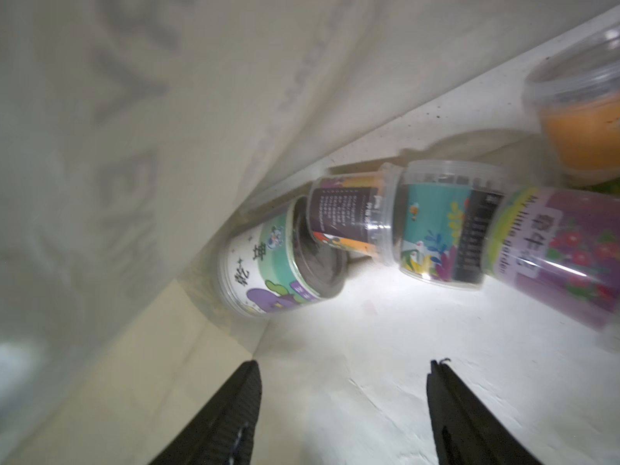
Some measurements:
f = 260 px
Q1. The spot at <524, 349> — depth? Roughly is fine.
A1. 16 centimetres.

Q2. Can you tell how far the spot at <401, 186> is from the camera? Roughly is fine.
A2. 17 centimetres.

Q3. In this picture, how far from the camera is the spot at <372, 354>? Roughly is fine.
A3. 22 centimetres.

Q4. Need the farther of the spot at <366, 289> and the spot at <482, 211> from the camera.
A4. The spot at <366, 289>.

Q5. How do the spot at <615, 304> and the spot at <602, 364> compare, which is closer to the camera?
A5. The spot at <615, 304>.

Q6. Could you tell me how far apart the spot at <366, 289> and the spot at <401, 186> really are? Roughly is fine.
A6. 10 centimetres.

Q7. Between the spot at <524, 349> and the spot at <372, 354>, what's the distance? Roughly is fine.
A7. 11 centimetres.

